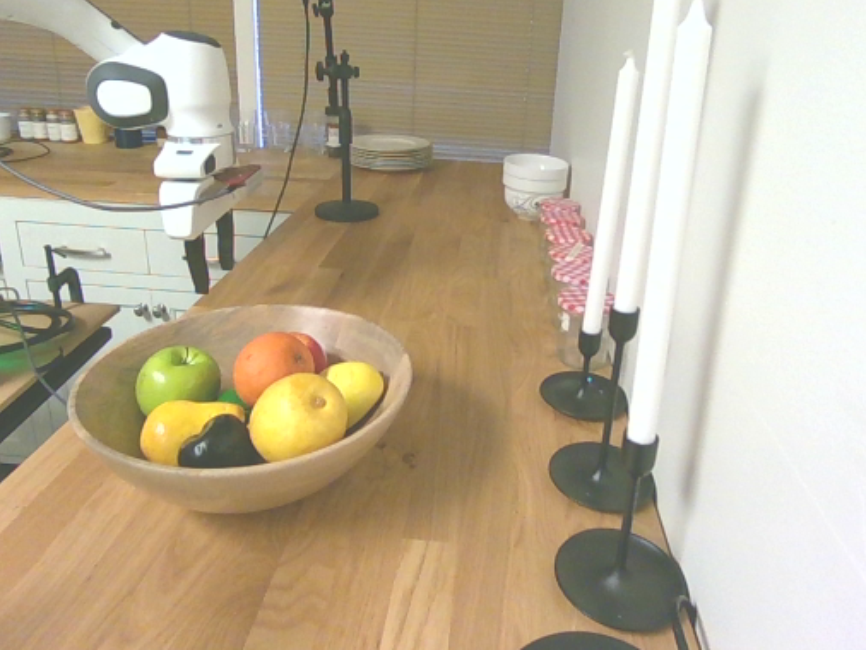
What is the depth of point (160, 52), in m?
0.85
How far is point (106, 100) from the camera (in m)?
0.85
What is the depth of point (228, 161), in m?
0.91
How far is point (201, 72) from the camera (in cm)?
85.4
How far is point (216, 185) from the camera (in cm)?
94.2
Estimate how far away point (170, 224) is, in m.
0.86
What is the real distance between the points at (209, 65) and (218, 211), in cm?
20.3
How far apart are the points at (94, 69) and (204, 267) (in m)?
0.29
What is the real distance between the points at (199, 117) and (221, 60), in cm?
8.0
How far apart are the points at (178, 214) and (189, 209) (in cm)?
1.5
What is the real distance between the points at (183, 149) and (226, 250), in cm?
19.5
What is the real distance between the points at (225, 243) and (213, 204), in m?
0.10
